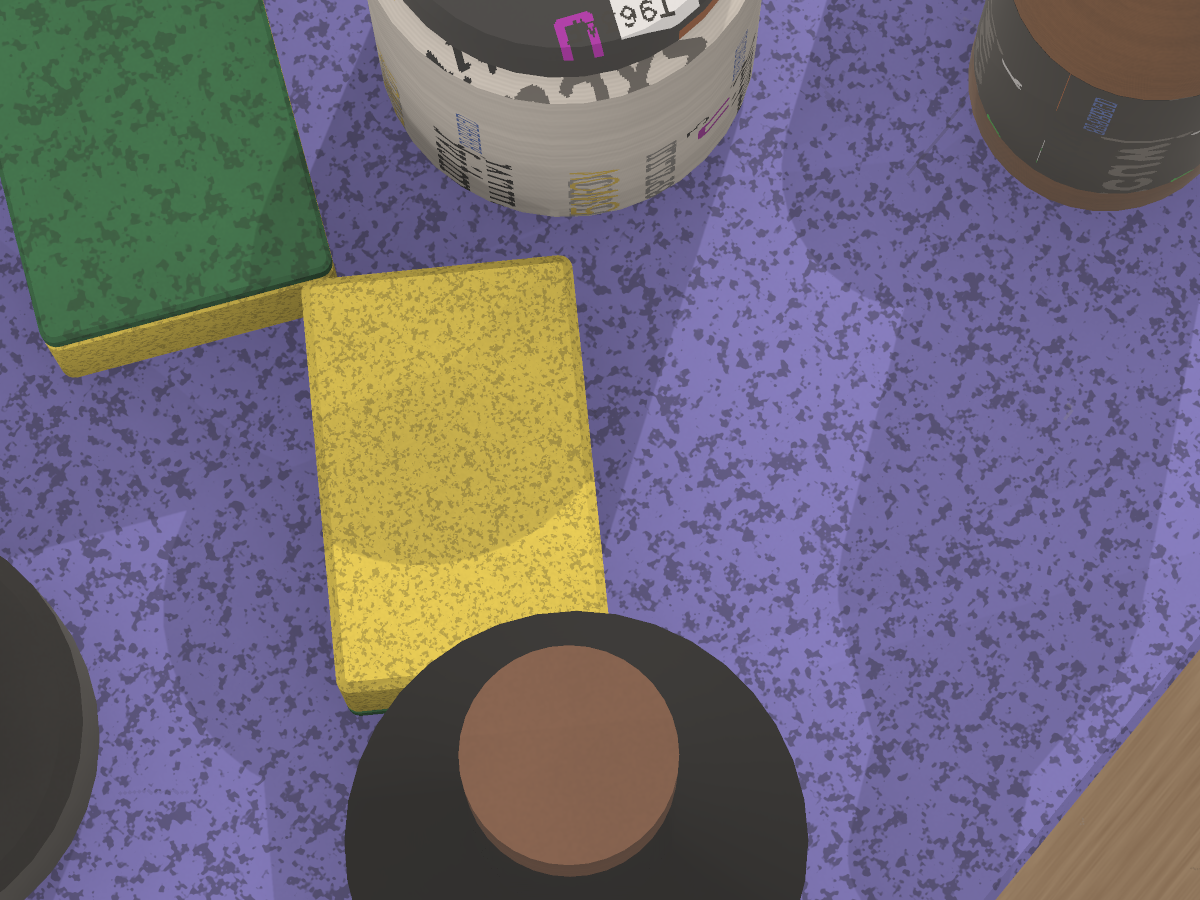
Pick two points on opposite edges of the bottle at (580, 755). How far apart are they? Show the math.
Physical size ≈ 7.0 cm
Endpoints: (362, 755), (790, 755)
Size in pixels = 790 - 362 = 428 px
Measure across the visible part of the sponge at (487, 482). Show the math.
Physical size ≈ 5.6 cm
Endpoints: (320, 499), (593, 472)
Size in pixels = √((593 - 320)² + (499 - 472)²) = 274 px
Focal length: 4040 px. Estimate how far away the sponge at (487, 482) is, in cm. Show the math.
Depth = focal length · physical size / size in pixels = 4040 · 5.6 / 274 = 82.6 cm
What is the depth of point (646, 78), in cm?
78.2
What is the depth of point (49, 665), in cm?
82.0
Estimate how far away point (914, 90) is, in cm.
87.9
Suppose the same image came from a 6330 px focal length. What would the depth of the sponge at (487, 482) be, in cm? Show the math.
Depth = focal length · physical size / size in pixels = 6330 · 5.6 / 274 = 129.4 cm
